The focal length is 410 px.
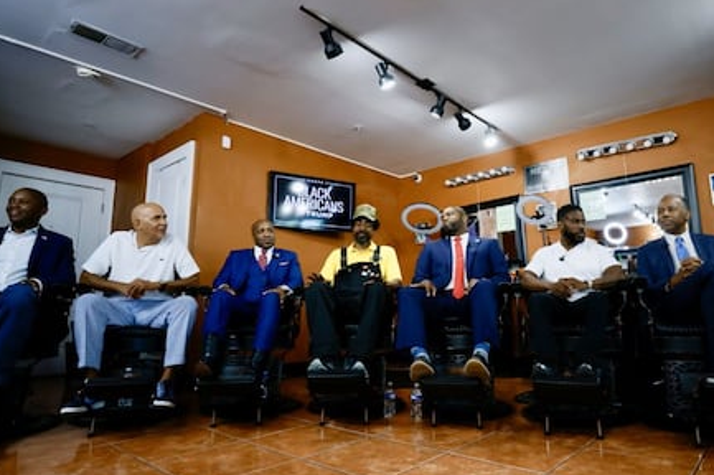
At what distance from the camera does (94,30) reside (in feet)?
11.6

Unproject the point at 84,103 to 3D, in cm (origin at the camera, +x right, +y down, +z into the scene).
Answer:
(-291, -147, 486)

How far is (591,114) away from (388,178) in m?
3.23

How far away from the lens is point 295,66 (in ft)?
12.8

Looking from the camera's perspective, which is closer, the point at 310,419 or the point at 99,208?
the point at 310,419

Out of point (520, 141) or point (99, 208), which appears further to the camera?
point (99, 208)

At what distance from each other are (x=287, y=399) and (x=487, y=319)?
1.76 metres

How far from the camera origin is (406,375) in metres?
4.28

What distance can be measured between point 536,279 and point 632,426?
42.1 inches

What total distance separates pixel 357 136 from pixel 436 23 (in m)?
2.37

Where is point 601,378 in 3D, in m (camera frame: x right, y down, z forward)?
(1.44, 0.83, 2.28)

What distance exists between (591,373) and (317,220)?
3.96m

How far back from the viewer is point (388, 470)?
180 centimetres

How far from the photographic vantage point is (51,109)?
504cm

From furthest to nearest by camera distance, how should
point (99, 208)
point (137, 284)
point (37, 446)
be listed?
point (99, 208) > point (137, 284) > point (37, 446)

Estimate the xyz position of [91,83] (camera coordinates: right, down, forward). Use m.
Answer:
(-2.60, -1.54, 4.44)

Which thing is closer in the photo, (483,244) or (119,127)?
(483,244)

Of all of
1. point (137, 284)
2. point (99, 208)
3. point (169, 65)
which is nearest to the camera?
point (137, 284)

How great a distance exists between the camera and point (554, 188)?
505cm

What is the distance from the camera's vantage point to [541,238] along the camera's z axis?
505cm

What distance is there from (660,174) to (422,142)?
2.88 meters

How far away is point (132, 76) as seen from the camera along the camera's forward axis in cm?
424

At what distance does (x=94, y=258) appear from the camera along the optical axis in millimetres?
3287
